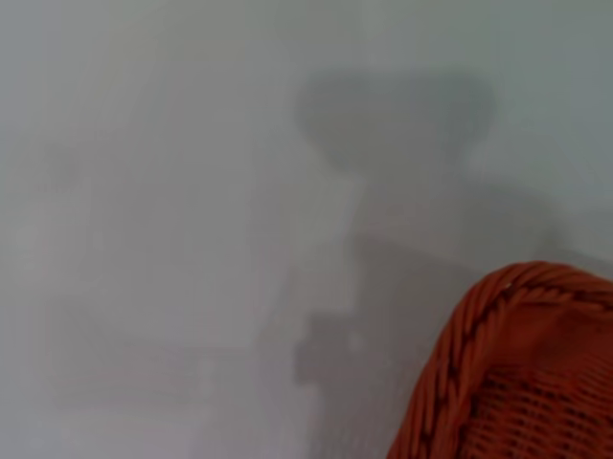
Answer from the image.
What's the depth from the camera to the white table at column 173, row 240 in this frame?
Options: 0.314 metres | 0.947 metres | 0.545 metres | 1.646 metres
0.314 metres
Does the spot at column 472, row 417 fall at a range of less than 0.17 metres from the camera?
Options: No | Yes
No
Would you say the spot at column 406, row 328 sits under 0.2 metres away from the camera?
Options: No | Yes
No
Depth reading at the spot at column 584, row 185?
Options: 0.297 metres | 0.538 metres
0.297 metres
